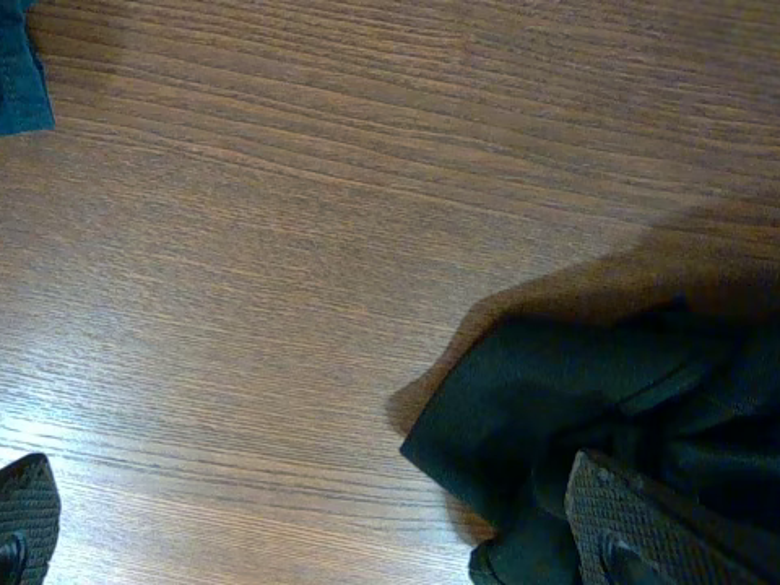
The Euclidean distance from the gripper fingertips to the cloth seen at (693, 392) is eighteen centimetres.
